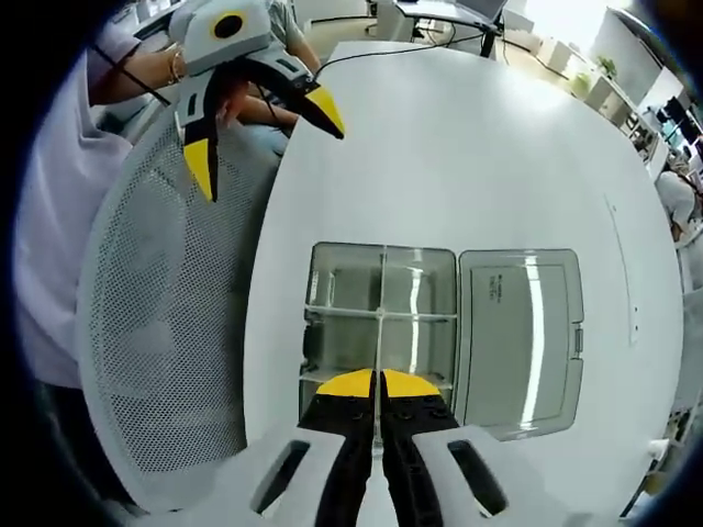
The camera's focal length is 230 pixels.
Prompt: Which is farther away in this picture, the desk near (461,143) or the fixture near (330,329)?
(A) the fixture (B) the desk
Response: B

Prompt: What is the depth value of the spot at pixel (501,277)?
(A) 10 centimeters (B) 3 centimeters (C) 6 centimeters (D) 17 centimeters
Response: D

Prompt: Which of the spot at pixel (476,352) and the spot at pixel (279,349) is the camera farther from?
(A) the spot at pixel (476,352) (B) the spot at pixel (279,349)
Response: B

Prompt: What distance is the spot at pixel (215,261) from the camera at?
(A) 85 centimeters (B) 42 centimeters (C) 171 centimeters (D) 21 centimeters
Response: D

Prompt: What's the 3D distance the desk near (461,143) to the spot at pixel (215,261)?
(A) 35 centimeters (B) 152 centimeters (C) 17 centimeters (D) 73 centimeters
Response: A

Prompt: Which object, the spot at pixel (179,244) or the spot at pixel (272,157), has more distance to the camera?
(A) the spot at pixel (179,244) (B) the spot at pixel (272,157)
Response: B

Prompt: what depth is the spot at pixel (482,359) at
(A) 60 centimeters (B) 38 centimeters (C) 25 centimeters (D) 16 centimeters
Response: D

